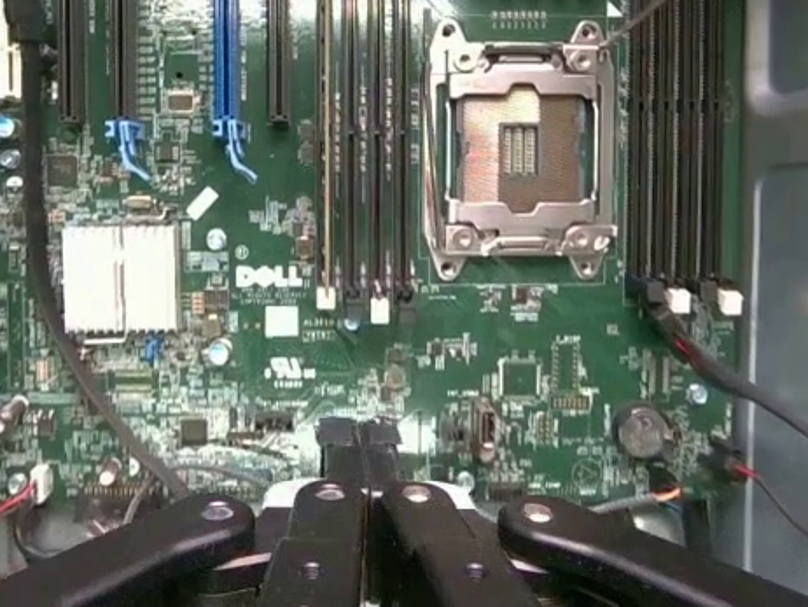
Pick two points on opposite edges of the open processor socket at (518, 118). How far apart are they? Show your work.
Real size ≈ 8.4 cm
Edge pixels: (517, 43), (520, 255)
Size in pixels = √((520 − 517)² + (255 − 43)²) = 212 px
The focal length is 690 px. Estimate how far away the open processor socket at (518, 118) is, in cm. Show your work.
Depth = focal length × real size / size in pixels = 690 × 8.4 / 212 = 27.3 cm
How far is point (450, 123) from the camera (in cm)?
27.4
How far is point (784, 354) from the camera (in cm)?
25.7
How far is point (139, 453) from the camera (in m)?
0.271
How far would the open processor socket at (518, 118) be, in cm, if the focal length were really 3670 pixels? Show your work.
Depth = focal length × real size / size in pixels = 3670 × 8.4 / 212 = 145.4 cm
